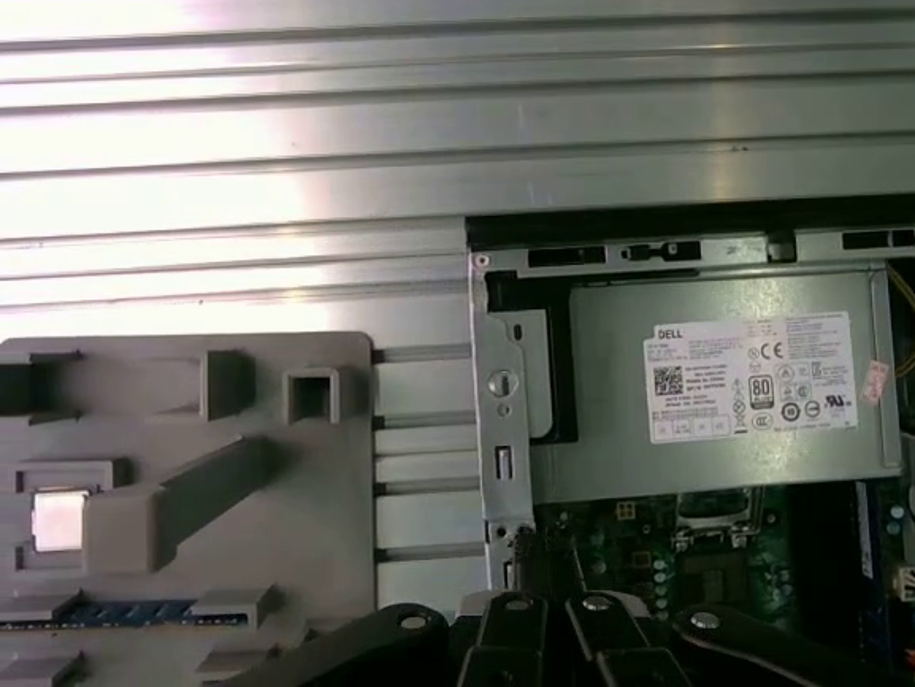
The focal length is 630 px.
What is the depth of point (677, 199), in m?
0.389
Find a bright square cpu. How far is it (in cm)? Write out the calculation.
Pixel: (59, 521)
Edges: (60, 491), (60, 551)
Size in pixels = 551 - 491 = 60 px
Physical size ≈ 3.4 cm
Depth = focal length × physical size / size in pixels = 630 × 3.4 / 60 = 35.7 cm
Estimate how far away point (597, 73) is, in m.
0.390
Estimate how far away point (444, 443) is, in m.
0.379
